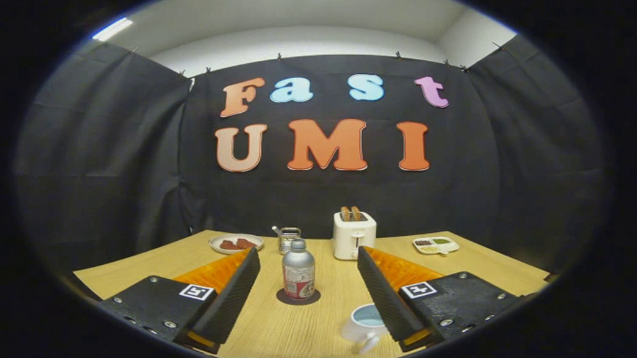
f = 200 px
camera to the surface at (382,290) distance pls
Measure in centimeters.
8.5

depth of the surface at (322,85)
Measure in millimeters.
889

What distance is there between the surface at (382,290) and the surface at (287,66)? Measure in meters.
1.122

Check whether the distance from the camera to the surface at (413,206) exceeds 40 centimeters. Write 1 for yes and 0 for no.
1

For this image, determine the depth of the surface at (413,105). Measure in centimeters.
83.8

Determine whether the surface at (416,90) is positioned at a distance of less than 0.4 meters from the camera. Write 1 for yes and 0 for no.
0

